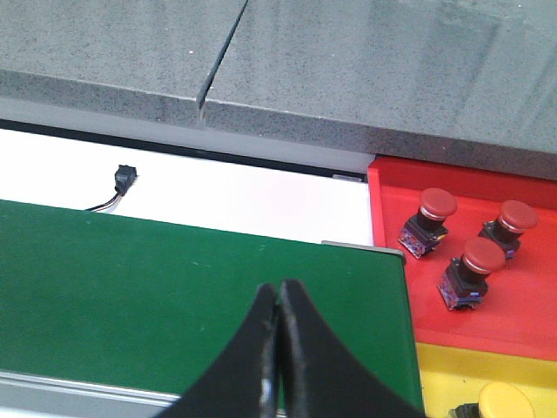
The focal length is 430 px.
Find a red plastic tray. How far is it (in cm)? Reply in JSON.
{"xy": [513, 322], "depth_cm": 43.1}
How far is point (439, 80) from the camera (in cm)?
59.0
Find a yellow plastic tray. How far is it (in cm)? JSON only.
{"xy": [455, 374], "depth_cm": 38.5}
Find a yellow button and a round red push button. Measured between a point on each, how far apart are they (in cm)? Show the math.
Yellow button: pixel (501, 401), depth: about 29.8 cm
Round red push button: pixel (519, 217), depth: about 43.1 cm
Gap across the image: about 14.9 cm
Depth gap = 43.1 - 29.8 = 13.3 cm
Distance = sqrt(gap across the image^2 + depth gap^2) = sqrt(14.9^2 + 13.3^2) = 20.0 cm
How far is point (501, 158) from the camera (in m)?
0.503
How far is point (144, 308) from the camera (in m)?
0.330
